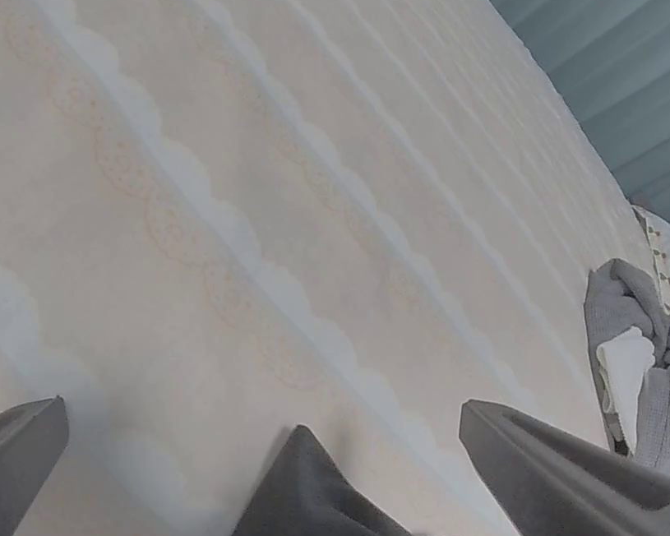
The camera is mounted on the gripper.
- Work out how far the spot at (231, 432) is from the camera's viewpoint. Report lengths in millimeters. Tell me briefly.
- Along the camera's viewing axis, the spot at (231, 432) is 123mm out.
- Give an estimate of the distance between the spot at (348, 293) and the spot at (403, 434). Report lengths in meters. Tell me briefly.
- distance from the spot at (348, 293) to the spot at (403, 434) is roughly 0.062m
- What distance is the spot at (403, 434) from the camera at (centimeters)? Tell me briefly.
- Looking through the camera, the spot at (403, 434) is about 17.4cm away.
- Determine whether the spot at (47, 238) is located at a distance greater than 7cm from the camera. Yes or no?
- yes
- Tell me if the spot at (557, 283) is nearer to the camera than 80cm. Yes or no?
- yes
